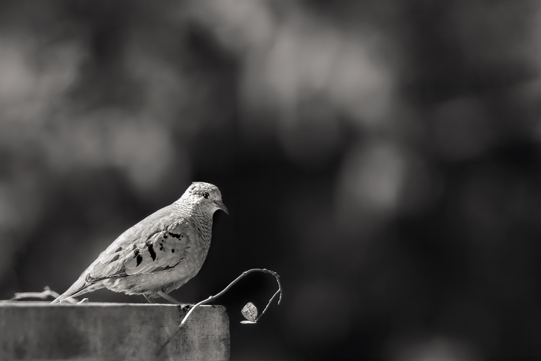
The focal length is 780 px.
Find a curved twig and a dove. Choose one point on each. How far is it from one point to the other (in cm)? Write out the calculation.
Curved twig: at (224, 291), depth ≈ 56.5 cm
Dove: at (157, 250), depth ≈ 63.8 cm
Gap in the image plane ≈ 6.4 cm
Depth gap = 63.8 - 56.5 = 7.3 cm
Distance = sqrt(gap in the image plane^2 + depth gap^2) = sqrt(6.4^2 + 7.3^2) = 9.7 cm
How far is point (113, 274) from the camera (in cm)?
62.6
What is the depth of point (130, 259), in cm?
63.0
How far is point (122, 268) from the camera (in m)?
0.627
